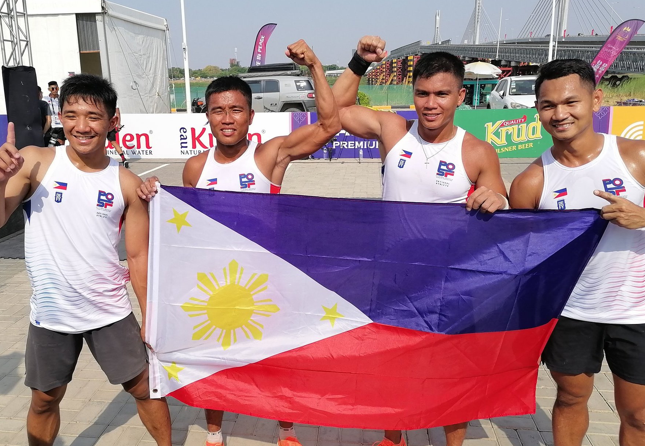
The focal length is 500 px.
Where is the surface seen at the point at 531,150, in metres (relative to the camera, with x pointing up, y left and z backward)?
(1.97, -5.64, -13.50)

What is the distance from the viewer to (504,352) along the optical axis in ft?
8.48

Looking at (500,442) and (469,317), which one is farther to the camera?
(500,442)

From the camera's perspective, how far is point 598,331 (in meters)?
2.39

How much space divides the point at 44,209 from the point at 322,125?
152cm

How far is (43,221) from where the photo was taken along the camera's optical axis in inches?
92.9

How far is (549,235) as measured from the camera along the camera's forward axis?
7.92 ft

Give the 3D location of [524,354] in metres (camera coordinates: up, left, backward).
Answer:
(-0.68, -1.04, -2.58)

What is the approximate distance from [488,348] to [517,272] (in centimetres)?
43

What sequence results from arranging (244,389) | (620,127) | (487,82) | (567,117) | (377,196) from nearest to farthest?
(567,117), (244,389), (377,196), (620,127), (487,82)

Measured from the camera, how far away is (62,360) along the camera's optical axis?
2.44m

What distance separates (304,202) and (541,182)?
1185mm

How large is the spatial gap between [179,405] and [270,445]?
808mm

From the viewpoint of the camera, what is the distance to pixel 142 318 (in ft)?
8.66

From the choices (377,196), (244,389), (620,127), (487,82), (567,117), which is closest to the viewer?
(567,117)

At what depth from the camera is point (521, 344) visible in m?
2.56

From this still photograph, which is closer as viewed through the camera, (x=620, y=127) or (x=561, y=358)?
(x=561, y=358)

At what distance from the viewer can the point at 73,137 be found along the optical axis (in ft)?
7.60

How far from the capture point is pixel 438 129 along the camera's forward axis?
8.90ft

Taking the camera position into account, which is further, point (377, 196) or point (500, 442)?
point (377, 196)

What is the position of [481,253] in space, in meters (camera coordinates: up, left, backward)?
(-0.15, -0.80, -2.50)

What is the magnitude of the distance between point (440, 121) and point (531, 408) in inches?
63.7

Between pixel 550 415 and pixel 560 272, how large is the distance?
55.3 inches
